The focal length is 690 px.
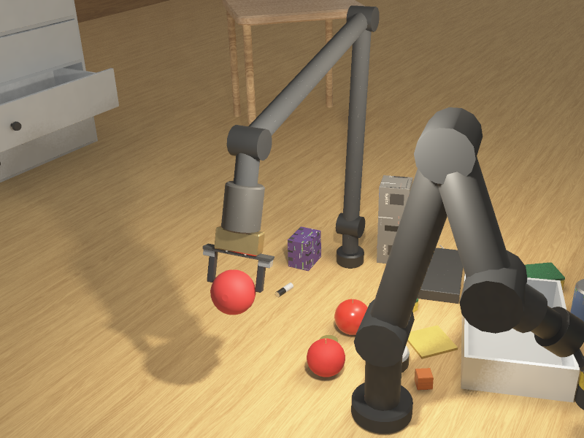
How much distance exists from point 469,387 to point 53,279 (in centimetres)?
101.5

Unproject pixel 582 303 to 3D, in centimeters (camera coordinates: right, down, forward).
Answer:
(58.5, 17.0, 138.8)

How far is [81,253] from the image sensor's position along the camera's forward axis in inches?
70.88

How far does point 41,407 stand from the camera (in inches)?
50.72

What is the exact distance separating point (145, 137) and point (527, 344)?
5.384 ft

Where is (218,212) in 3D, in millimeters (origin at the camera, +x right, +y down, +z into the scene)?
(-212, -20, 1993)

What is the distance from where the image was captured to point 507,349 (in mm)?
1395

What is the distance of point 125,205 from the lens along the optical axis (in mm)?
2050

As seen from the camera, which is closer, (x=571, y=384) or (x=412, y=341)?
(x=571, y=384)

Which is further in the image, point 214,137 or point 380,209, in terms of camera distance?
point 214,137

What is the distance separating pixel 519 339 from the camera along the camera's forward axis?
4.664 feet

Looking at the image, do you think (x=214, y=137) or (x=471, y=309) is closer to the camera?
(x=471, y=309)

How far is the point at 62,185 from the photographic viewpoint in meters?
2.196

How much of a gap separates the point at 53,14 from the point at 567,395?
189.3cm

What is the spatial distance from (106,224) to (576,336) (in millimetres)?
1349

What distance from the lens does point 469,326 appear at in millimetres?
1466

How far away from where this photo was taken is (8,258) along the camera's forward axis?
1791 mm
